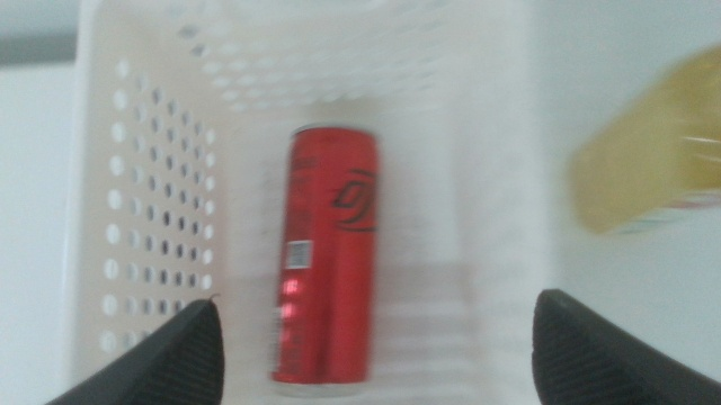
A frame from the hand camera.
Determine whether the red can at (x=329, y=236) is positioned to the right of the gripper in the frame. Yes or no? no
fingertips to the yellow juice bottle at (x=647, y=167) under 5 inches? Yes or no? no
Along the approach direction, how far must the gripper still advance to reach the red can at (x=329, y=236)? 0.132 metres
